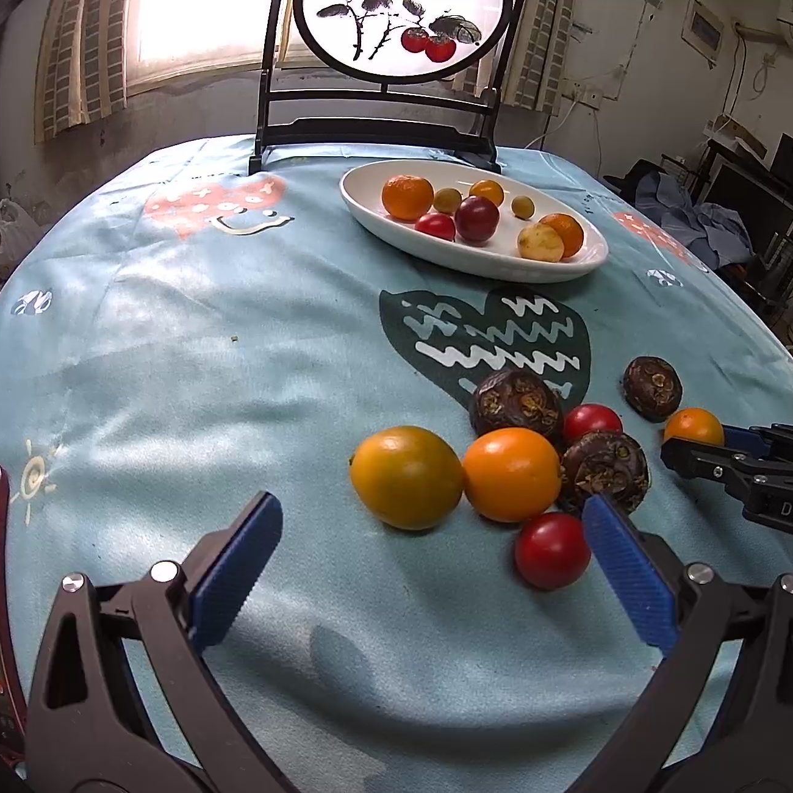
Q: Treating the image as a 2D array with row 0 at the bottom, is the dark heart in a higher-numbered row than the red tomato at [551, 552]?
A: yes
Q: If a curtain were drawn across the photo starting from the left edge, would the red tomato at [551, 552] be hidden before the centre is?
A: no
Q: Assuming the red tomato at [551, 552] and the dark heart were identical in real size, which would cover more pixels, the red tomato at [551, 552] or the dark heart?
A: the red tomato
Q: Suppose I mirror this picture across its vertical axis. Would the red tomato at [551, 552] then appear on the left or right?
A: left
